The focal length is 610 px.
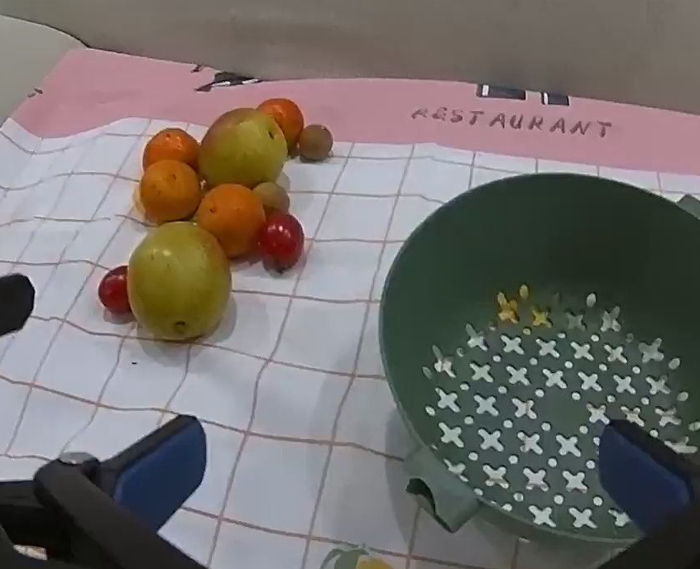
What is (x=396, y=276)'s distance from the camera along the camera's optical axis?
0.281 metres

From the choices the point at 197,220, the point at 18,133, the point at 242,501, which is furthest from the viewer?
the point at 18,133

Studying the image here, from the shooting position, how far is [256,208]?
39.6 centimetres

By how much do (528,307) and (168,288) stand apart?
0.208 meters

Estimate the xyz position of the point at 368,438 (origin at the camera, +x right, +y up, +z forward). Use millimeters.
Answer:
(9, -78, 307)

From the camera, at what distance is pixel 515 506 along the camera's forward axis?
284 millimetres

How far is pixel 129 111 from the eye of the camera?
551 millimetres

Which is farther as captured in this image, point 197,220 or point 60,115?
point 60,115

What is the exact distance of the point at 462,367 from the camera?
0.339 metres

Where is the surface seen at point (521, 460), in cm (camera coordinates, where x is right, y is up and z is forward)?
(8.7, -9.1, 30.1)

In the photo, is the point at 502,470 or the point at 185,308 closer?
the point at 502,470

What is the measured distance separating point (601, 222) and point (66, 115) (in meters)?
0.522

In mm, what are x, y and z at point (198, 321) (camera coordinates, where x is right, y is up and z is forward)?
(-87, -21, 348)

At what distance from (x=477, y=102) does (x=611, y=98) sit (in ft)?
0.435

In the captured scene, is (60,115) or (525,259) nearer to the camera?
(525,259)

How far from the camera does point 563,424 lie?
0.312 metres

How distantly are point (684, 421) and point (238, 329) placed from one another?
0.263 meters

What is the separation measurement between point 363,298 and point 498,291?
0.263ft

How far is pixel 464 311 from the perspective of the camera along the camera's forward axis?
0.345 metres

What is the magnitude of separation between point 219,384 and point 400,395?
123mm

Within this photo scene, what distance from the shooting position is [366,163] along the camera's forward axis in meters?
0.472

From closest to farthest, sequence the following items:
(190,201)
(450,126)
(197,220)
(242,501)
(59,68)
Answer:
(242,501) → (197,220) → (190,201) → (450,126) → (59,68)

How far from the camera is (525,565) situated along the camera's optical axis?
0.262 metres
